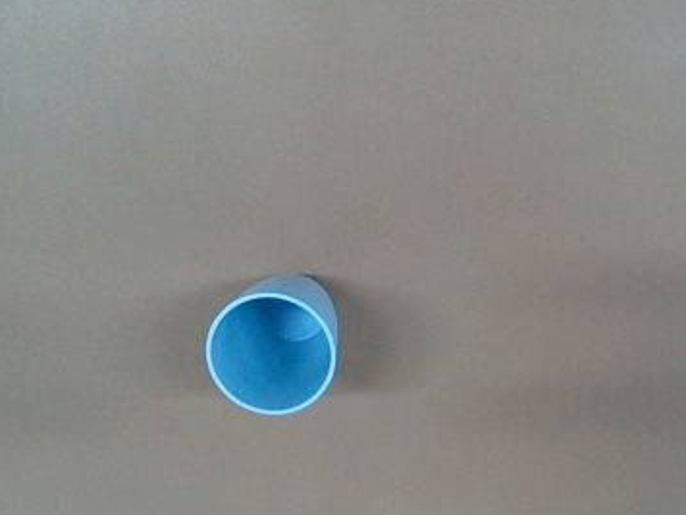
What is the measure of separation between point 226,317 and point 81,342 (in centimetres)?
16.5

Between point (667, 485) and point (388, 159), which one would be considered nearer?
point (388, 159)

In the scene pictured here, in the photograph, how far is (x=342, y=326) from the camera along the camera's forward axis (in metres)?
0.560

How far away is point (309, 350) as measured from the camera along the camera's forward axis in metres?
0.544

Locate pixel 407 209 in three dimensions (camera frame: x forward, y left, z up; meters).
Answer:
(0.538, -0.047, 0.034)

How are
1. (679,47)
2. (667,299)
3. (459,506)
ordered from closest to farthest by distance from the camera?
(679,47)
(667,299)
(459,506)

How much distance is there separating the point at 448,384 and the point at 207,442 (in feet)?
0.636

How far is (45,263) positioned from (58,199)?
0.159 feet

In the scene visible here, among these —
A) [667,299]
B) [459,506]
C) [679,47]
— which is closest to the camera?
[679,47]

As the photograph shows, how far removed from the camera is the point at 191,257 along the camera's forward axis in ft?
1.830

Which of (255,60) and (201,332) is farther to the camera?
(201,332)

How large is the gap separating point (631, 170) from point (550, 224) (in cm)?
6.8

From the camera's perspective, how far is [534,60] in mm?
510

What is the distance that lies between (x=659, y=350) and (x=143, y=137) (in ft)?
1.336

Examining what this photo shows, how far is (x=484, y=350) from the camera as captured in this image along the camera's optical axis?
1.822ft

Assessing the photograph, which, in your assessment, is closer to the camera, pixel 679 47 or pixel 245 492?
pixel 679 47

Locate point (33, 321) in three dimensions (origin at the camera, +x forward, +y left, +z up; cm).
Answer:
(57.7, 22.7, -4.9)

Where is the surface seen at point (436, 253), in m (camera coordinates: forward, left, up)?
(0.543, -0.069, 0.002)

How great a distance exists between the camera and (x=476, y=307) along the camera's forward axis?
549mm

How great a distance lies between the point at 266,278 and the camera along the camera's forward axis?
1.829 feet

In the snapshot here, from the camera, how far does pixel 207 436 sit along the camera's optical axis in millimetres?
587

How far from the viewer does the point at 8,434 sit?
23.55 inches

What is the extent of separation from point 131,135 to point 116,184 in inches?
1.41
